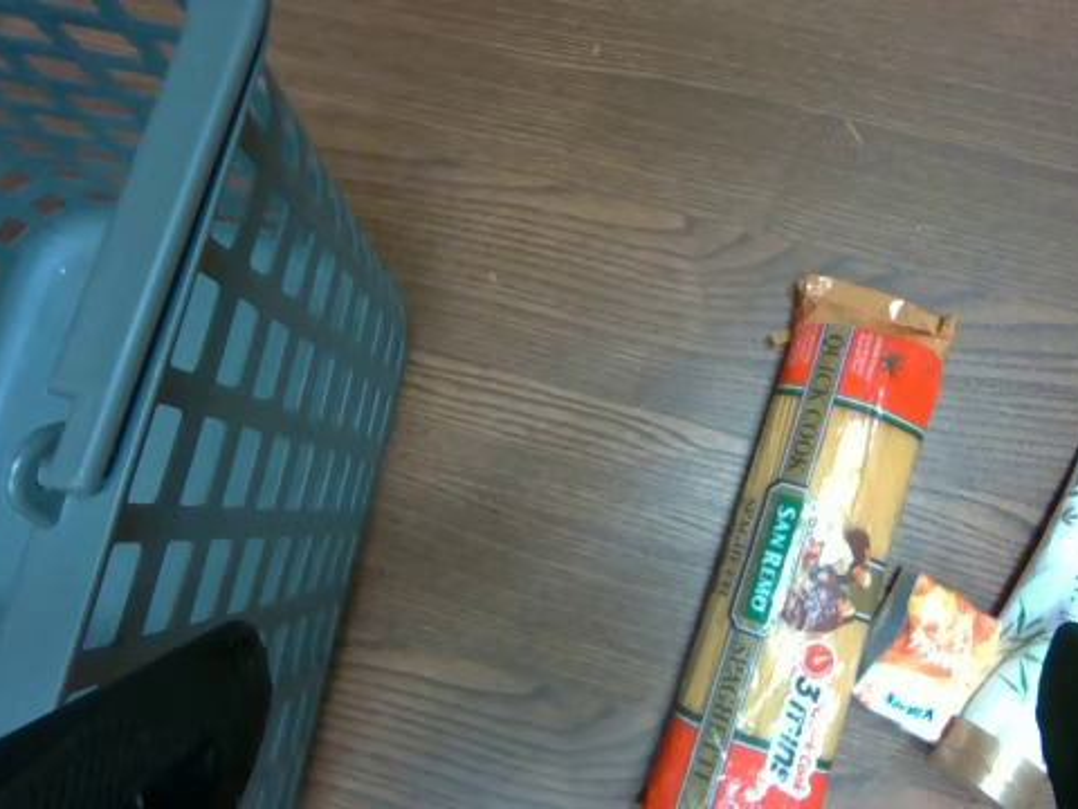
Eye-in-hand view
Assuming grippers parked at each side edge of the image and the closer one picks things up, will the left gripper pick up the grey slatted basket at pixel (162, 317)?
yes

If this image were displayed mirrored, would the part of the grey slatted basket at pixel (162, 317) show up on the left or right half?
right

